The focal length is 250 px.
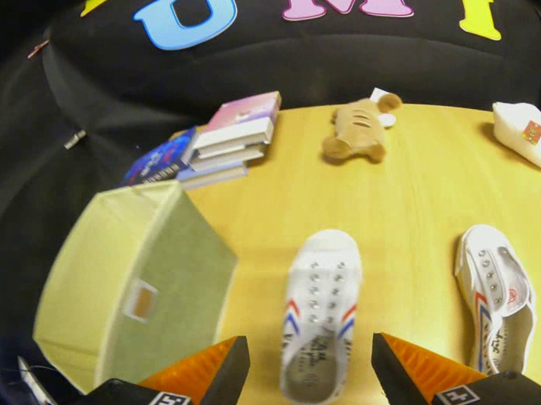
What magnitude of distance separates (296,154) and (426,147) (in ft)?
0.889

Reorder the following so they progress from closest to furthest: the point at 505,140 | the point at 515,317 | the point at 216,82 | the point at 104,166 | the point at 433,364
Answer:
the point at 433,364
the point at 515,317
the point at 505,140
the point at 216,82
the point at 104,166

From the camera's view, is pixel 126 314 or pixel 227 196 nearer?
pixel 126 314

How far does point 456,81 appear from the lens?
51.7 centimetres

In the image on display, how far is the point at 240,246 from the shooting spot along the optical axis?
39.3 centimetres

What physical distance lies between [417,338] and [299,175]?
0.367 meters

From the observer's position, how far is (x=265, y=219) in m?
0.417

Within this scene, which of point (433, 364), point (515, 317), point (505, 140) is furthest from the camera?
point (505, 140)

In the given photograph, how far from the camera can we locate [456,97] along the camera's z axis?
0.556m

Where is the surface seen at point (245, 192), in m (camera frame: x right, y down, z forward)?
(-0.048, -0.022, 0.486)

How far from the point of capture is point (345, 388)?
0.192 metres

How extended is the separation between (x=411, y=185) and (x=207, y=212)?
37.1 cm

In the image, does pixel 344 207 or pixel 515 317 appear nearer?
pixel 515 317

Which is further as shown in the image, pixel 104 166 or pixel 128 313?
pixel 104 166

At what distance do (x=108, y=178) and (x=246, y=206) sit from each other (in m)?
0.784

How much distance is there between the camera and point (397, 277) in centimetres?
27.1

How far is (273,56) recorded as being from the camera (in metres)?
0.607

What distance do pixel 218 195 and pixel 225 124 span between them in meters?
0.176

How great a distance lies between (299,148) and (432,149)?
10.98 inches

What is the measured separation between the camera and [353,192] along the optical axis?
399mm

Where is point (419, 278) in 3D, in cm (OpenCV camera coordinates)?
(18.1, 10.3, 25.7)

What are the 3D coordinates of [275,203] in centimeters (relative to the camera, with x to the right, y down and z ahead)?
(0.8, 0.2, 43.8)

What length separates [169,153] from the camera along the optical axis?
0.579 meters
